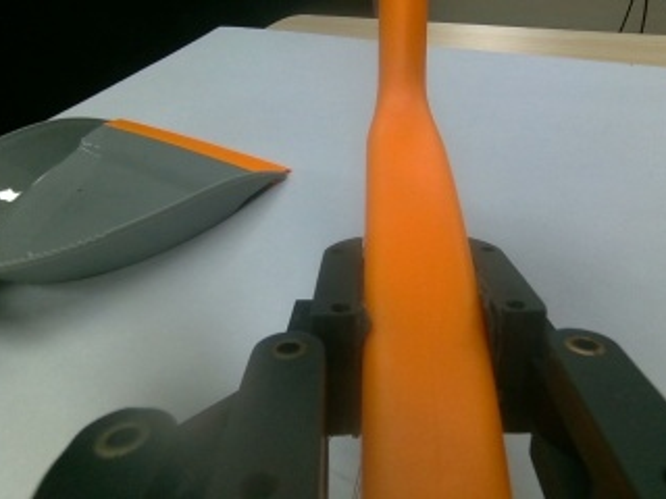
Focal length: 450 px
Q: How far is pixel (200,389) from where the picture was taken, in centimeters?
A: ~16.6 cm
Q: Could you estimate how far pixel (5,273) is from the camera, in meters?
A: ~0.203 m
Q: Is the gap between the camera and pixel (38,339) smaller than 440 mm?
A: Yes
